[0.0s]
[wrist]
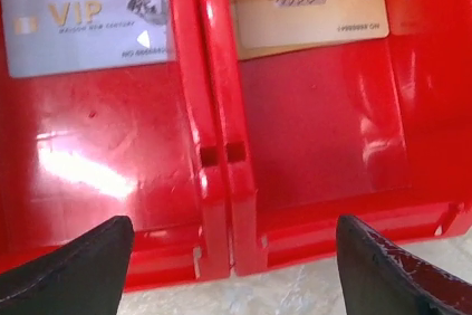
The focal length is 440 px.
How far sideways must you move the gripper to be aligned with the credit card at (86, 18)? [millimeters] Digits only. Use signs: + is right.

-82

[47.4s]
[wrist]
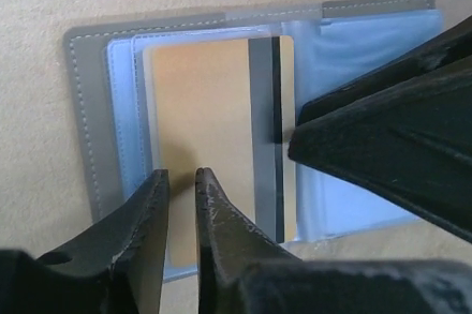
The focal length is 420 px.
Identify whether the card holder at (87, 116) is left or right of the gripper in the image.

left

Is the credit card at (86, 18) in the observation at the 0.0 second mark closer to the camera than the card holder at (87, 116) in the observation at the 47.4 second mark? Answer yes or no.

no

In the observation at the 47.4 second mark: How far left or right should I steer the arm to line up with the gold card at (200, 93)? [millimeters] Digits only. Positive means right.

7

